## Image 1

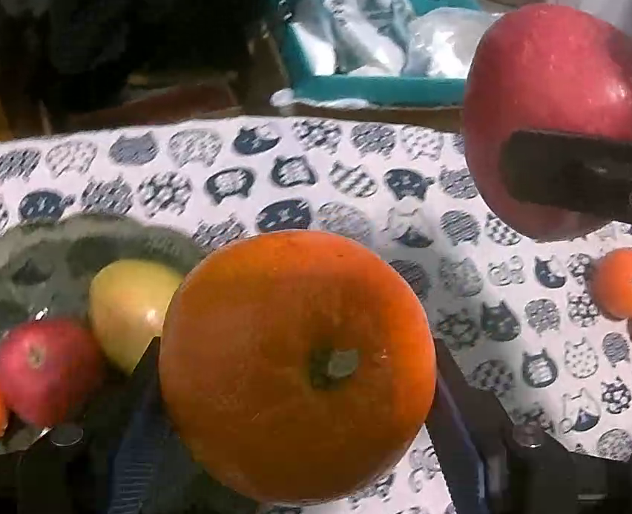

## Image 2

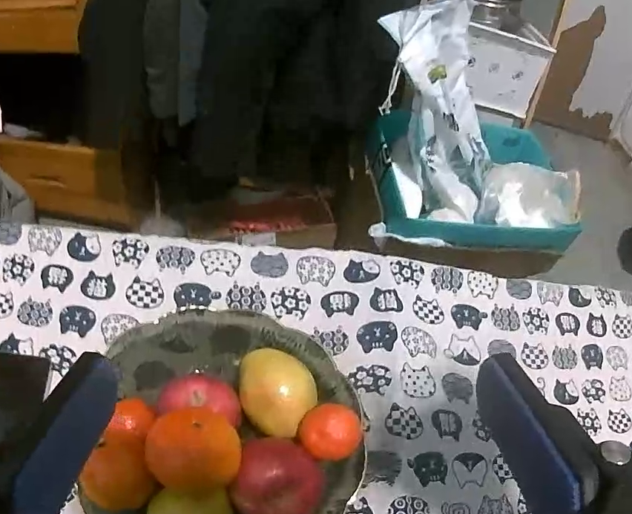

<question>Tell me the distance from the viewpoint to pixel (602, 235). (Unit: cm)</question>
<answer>129</answer>
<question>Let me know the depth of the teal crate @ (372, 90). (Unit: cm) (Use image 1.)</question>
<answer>50</answer>
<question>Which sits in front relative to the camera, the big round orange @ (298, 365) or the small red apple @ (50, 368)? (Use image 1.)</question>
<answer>big round orange</answer>
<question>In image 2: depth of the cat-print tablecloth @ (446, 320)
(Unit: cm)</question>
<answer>49</answer>
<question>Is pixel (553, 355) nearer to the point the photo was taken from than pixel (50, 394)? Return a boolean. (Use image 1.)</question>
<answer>false</answer>
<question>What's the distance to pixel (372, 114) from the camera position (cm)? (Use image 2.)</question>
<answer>68</answer>
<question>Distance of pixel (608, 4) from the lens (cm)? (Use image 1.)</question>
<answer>133</answer>
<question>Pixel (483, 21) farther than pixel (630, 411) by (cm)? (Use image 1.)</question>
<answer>21</answer>
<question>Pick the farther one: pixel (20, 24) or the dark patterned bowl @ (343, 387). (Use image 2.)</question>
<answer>pixel (20, 24)</answer>
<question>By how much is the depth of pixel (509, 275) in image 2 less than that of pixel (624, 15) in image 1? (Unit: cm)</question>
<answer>55</answer>
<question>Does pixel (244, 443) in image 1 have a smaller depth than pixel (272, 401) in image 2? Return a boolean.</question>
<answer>true</answer>
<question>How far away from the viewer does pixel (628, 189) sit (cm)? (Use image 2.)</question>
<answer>153</answer>
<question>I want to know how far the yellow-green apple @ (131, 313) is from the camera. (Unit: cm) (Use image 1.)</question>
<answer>23</answer>
